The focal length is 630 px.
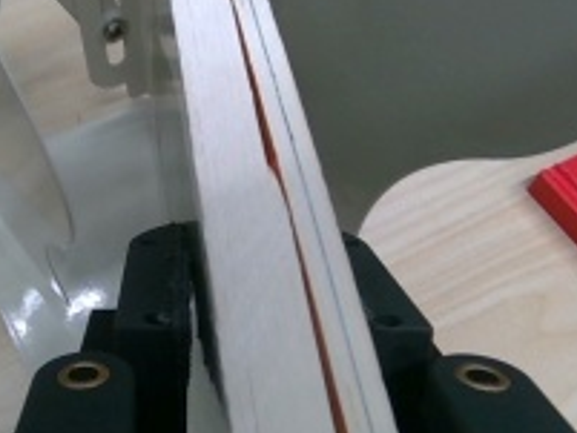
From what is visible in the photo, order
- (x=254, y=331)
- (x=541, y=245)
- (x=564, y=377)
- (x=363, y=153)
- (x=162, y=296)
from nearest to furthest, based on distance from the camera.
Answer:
(x=254, y=331)
(x=162, y=296)
(x=363, y=153)
(x=564, y=377)
(x=541, y=245)

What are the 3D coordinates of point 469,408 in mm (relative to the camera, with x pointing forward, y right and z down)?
(67, 18, 20)

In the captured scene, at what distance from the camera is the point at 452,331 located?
0.208 metres

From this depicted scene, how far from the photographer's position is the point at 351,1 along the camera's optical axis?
0.113 meters

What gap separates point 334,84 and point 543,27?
0.033m

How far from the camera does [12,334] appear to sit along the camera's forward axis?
182mm

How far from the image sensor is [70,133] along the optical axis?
22.5cm

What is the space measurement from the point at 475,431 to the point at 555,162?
211 millimetres

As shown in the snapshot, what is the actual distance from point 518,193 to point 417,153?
0.134 metres

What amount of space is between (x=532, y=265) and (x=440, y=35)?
5.66 inches

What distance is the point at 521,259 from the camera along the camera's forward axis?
0.744 feet

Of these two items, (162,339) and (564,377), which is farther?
(564,377)

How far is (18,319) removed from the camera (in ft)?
0.606

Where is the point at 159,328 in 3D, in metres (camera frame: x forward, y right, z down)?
(0.075, -0.016, 0.014)

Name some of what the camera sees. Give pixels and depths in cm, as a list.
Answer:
- white rounded divider plate [472,21]: 9.7 cm

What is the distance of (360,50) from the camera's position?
0.117 m

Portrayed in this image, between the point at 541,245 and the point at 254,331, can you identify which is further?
the point at 541,245

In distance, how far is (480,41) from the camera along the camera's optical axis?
98 millimetres
